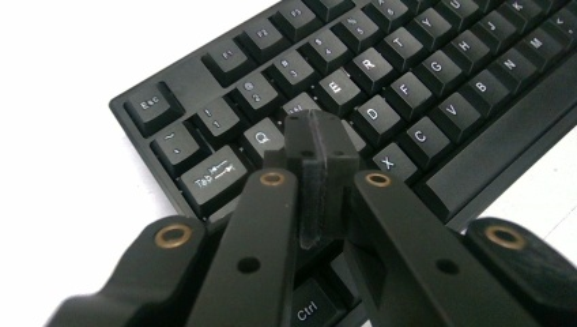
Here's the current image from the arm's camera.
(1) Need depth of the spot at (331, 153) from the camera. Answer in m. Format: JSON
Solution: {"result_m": 0.081}
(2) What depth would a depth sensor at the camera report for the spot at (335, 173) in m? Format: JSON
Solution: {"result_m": 0.080}
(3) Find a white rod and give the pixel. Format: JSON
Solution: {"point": null}
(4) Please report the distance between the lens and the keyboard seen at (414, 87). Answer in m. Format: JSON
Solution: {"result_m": 0.123}
